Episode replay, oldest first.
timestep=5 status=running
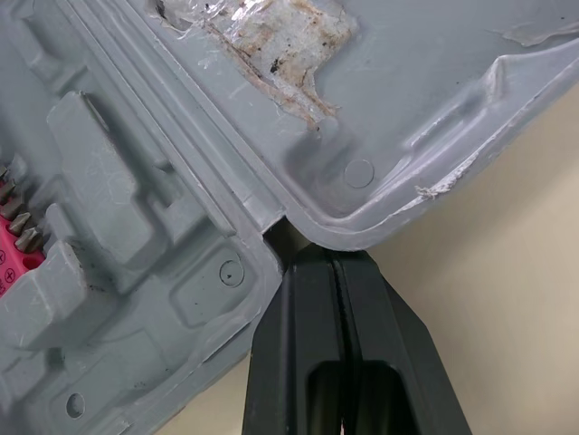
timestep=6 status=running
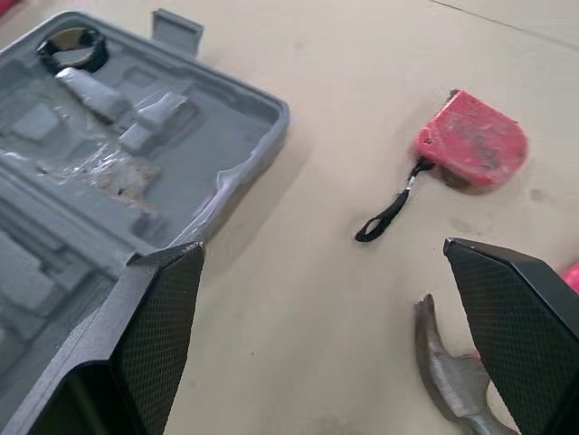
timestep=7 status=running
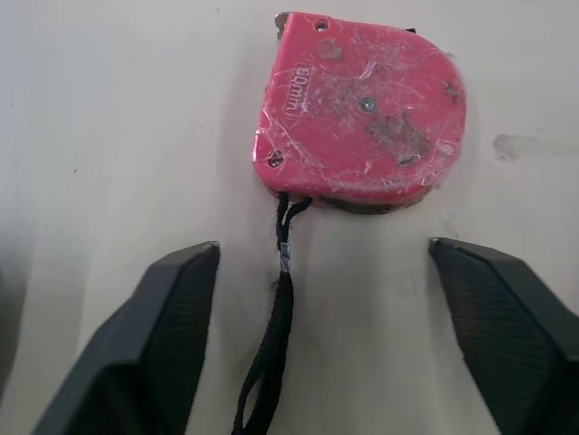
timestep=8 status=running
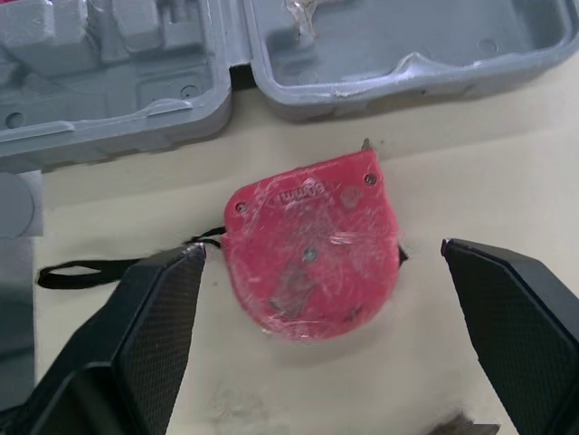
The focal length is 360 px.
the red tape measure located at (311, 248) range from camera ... 11.6 cm
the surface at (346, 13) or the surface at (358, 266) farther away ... The surface at (346, 13)
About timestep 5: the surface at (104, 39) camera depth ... 11.1 cm
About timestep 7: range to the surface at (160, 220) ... 11.0 cm
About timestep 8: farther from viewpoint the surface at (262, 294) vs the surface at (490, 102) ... The surface at (490, 102)
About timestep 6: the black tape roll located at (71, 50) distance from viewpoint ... 25.8 cm
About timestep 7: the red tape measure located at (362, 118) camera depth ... 10.3 cm
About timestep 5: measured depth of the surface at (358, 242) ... 8.1 cm
